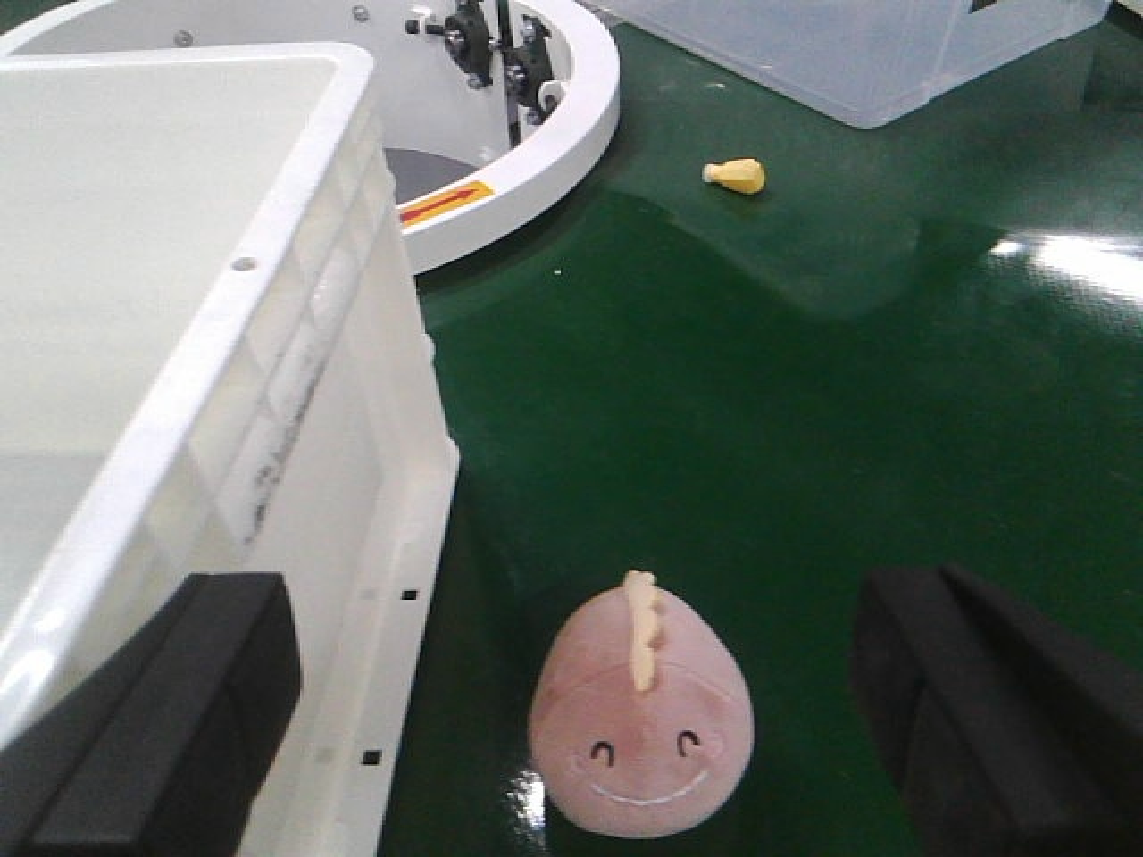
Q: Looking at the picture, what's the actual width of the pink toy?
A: It measures about 8.0 centimeters.
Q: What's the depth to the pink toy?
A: Estimated at 29.9 centimeters.
